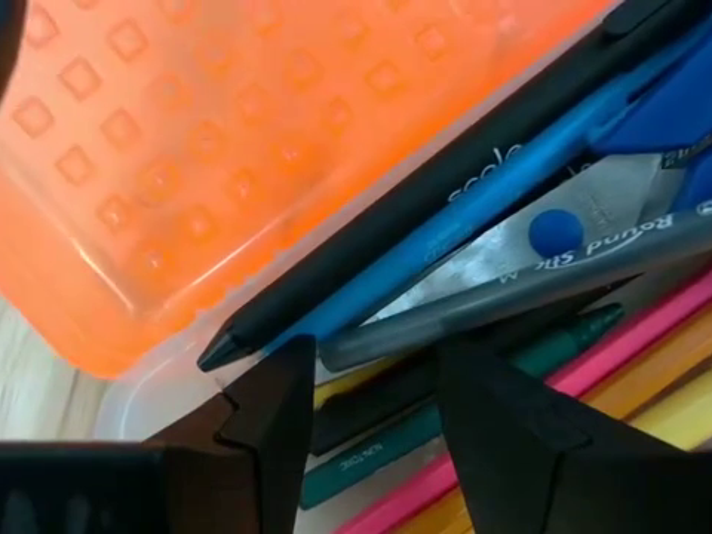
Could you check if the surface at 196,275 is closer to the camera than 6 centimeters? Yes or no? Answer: no
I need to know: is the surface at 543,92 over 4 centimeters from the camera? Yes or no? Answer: yes
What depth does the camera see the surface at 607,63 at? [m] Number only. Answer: 0.093
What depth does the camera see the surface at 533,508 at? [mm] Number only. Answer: 65
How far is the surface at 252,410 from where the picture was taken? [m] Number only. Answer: 0.068
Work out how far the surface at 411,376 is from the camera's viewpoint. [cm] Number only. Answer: 10.7
